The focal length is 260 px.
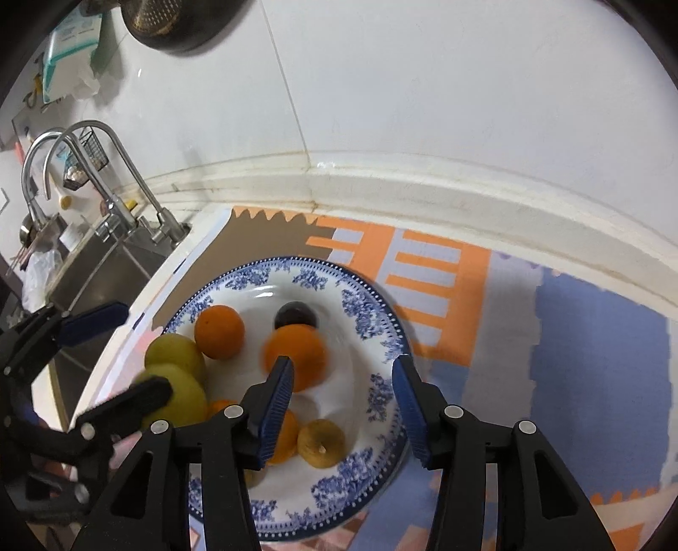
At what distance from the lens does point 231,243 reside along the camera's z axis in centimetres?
27.1

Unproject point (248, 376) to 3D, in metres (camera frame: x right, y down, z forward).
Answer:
(-0.067, 0.060, 0.170)

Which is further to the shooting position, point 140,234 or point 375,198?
point 140,234

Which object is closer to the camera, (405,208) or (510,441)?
(510,441)

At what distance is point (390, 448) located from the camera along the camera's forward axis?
119mm

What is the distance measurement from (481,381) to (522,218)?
14.1 cm

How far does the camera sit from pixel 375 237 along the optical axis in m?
0.23

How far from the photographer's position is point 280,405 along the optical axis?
0.09m

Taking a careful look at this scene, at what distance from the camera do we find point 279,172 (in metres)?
0.27

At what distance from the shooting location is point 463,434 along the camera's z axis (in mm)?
64

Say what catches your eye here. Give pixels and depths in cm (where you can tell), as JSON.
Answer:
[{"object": "blue-and-white patterned plate", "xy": [368, 309], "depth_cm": 17.5}, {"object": "dark plum", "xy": [296, 315], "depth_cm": 16.7}, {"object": "small brownish fruit", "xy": [320, 443], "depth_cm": 11.7}, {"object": "patterned mat", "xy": [593, 360]}]

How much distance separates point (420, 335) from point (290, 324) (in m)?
0.09

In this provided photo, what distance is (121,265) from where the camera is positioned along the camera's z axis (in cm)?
35.9

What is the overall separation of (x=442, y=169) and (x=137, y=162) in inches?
23.50

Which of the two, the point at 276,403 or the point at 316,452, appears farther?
the point at 316,452

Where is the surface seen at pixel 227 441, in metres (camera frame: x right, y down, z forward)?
(-0.033, 0.043, 0.061)

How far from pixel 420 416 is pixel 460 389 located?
0.265 feet

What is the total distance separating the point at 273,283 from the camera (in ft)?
0.69
